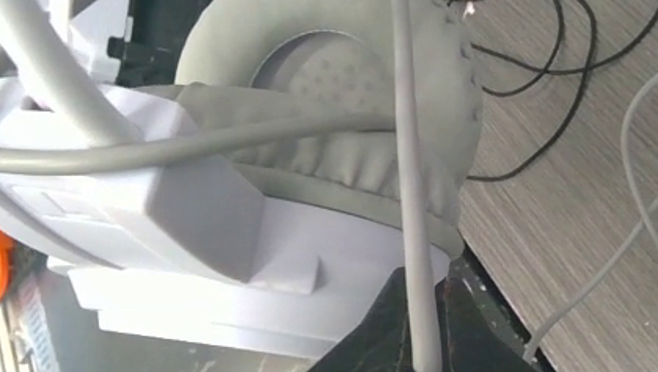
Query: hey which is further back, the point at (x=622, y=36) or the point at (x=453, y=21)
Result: the point at (x=622, y=36)
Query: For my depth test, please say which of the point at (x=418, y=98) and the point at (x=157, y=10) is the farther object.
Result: the point at (x=157, y=10)
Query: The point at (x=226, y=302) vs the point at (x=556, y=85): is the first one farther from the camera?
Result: no
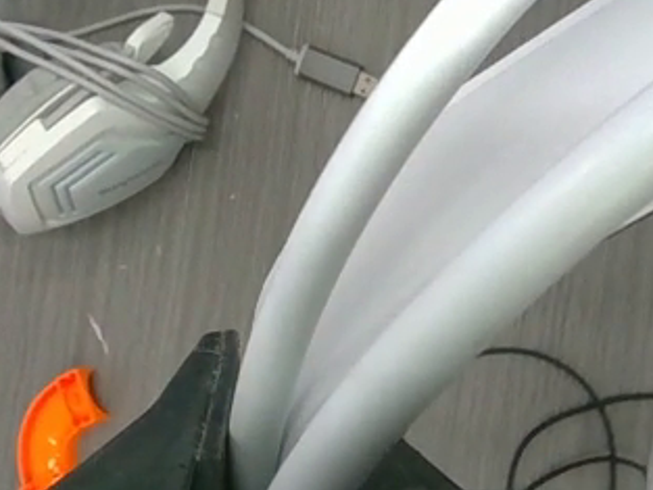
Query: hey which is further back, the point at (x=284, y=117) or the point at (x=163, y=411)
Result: the point at (x=284, y=117)
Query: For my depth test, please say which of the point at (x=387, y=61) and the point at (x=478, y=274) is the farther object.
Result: the point at (x=387, y=61)
